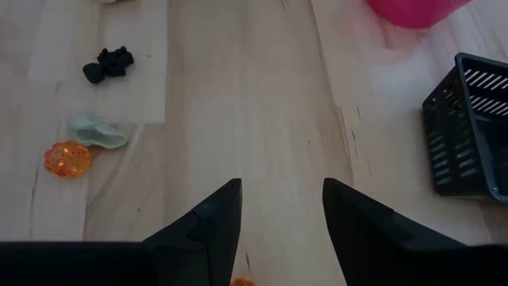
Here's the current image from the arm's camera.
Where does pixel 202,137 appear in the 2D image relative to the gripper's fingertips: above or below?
above
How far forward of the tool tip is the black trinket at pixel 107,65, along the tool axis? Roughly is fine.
4 in
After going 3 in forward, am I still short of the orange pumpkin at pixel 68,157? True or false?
false
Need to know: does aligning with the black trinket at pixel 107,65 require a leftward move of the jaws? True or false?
true
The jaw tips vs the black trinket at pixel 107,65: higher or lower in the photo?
lower
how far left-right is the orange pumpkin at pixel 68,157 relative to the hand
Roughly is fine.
left 5 in
